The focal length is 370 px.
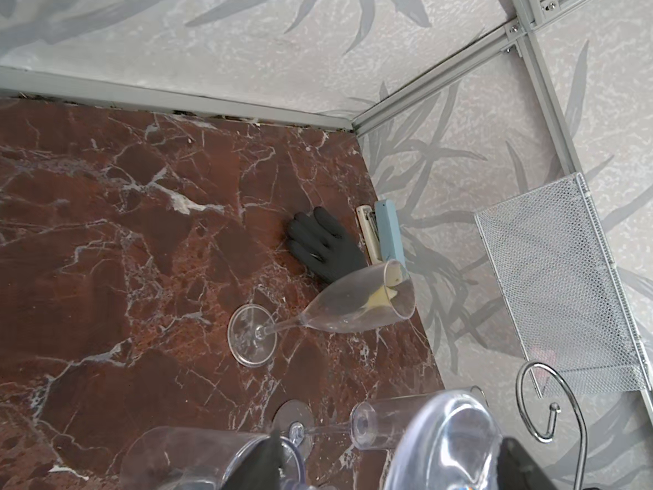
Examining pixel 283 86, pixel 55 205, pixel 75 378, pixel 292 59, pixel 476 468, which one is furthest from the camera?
pixel 283 86

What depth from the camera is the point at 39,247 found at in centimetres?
34.8

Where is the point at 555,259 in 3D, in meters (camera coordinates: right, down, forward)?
(0.421, 0.025, 0.625)

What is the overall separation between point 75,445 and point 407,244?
66.9 centimetres

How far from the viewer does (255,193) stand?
0.54m

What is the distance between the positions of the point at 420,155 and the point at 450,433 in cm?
75.0

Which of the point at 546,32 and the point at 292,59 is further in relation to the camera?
the point at 546,32

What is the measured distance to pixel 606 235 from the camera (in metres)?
0.61

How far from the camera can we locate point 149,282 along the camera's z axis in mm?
400

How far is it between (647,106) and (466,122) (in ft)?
1.01

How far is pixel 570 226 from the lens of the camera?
60.0 cm

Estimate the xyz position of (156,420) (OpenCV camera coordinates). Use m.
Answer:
(-0.149, 0.148, 0.369)

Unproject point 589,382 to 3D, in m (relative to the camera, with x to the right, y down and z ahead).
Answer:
(0.495, 0.242, 0.629)

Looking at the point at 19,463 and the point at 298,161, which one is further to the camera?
the point at 298,161

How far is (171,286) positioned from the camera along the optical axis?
415 millimetres

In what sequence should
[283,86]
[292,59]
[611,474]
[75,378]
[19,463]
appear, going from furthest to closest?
[611,474]
[283,86]
[292,59]
[75,378]
[19,463]

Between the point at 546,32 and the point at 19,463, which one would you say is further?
the point at 546,32

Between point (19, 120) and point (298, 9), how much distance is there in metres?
0.28

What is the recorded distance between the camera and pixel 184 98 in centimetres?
50.9

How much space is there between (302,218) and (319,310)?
0.680ft

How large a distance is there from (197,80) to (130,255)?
0.23m

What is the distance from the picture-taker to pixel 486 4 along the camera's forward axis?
1.832 feet

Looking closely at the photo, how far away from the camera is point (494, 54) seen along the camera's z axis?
659 mm
